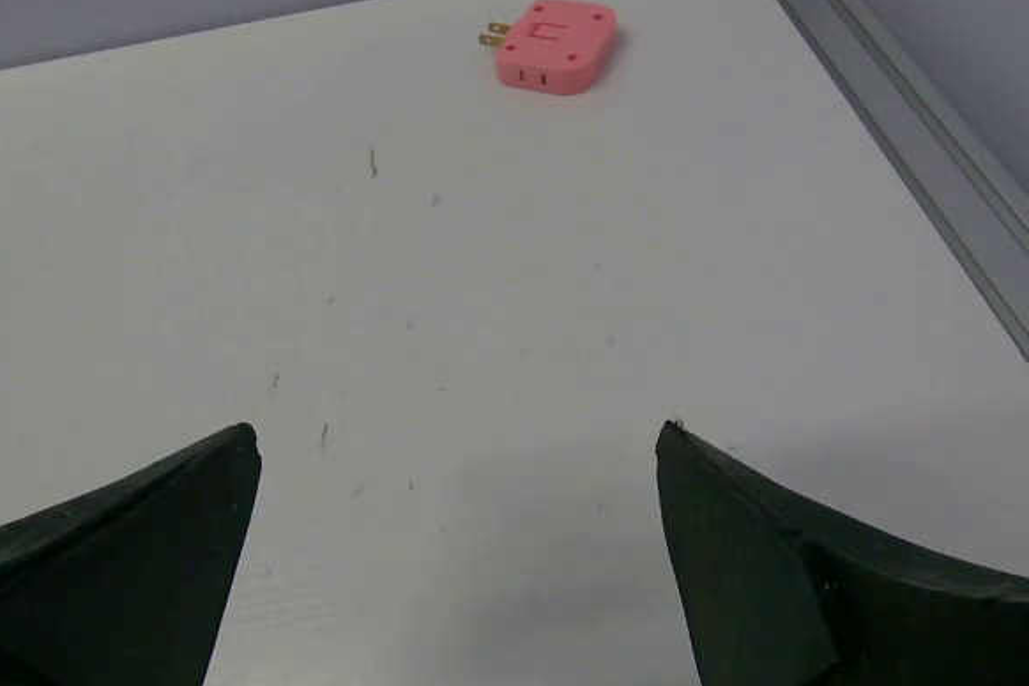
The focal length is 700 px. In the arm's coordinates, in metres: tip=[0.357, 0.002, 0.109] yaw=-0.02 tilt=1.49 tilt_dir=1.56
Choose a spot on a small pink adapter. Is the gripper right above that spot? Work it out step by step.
Small pink adapter: pixel (556, 52)
Going straight down, the gripper lands at: (506, 589)
Gap right in the image ≈ 0.033 m
Gap up in the image ≈ 0.282 m
Image right, in the arm's axes = (cos(yaw), sin(yaw)) = (cos(-0.02), sin(-0.02)) = (1.000, -0.020)
Image up, in the arm's axes = (-sin(yaw), cos(yaw)) = (0.020, 1.000)
Move = gap right * image right + gap up * image up = 0.033 * (1.000, -0.020) + 0.282 * (0.020, 1.000) = (0.039, 0.281) m
New position = tip + move = (0.357, 0.002) + (0.039, 0.281) = (0.396, 0.283) m
Length of the move = sqrt(0.039^2 + 0.281^2) = 0.284 m
Lined up (within 0.02 m)? 0.284 >= 0.02, so no
